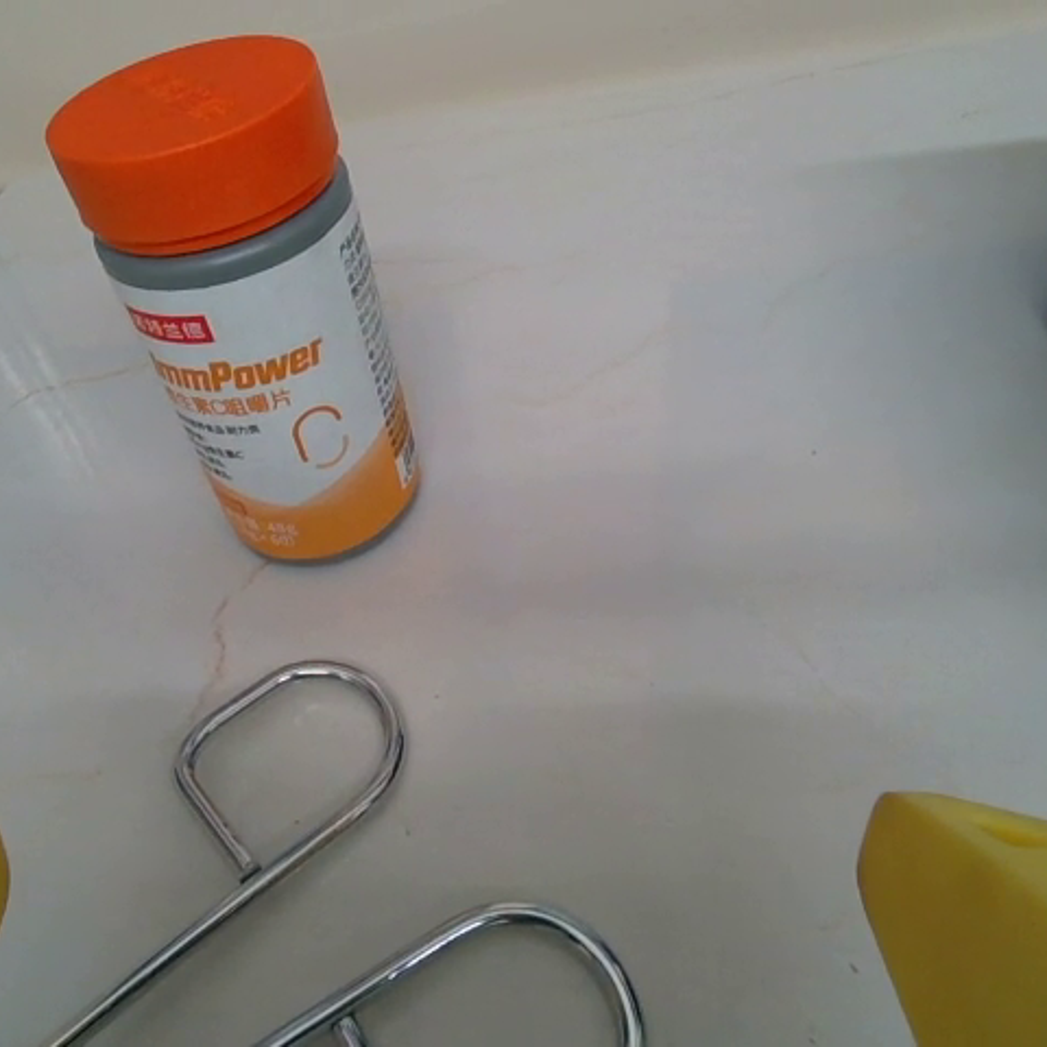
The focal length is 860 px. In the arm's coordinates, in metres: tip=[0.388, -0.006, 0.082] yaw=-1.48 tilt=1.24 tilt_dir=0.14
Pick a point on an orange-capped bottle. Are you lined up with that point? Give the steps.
Orange-capped bottle: pixel (249, 328)
Where the gripper would land if lowered vertically: (487, 1020)
Offset right in the image: about -0.033 m
Offset up in the image: about 0.101 m
Image right, in the arm's axes = (cos(yaw), sin(yaw)) = (cos(-1.48), sin(-1.48)) = (0.091, -0.996)
Image up, in the arm's axes = (-sin(yaw), cos(yaw)) = (0.996, 0.091)
Move = offset right * image right + offset up * image up = -0.033 * (0.091, -0.996) + 0.101 * (0.996, 0.091) = (0.098, 0.042) m
Goal = tip + move = (0.388, -0.006) + (0.098, 0.042) = (0.486, 0.036) m
Length of the move = sqrt(0.098^2 + 0.042^2) = 0.107 m
Lined up (within 0.02 m)? 0.107 >= 0.02, so no
